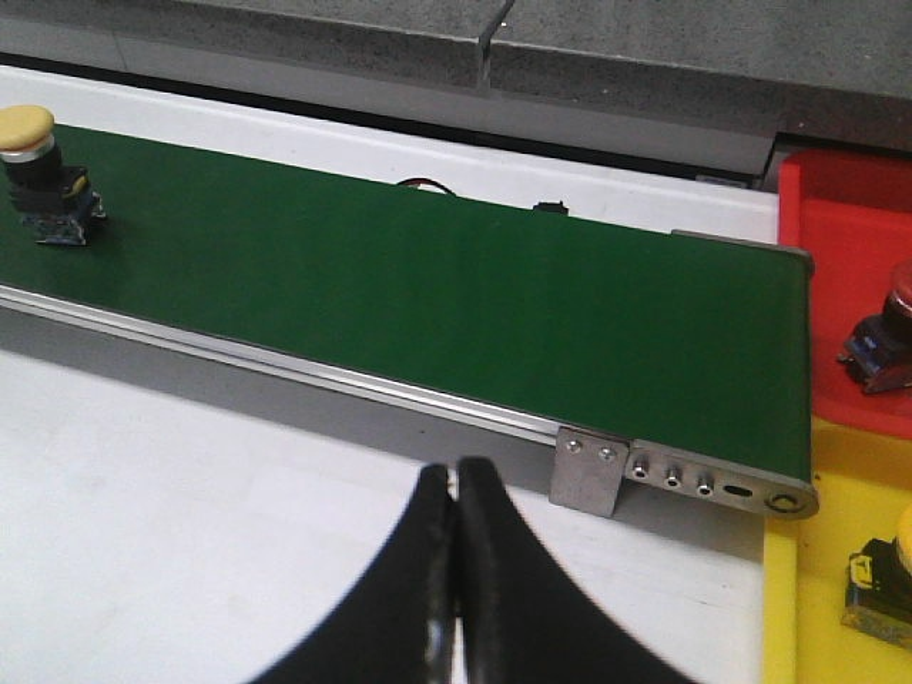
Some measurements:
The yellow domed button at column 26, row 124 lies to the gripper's left.
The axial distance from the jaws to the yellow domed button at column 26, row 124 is 29.4cm.
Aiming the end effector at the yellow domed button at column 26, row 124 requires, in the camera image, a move up.
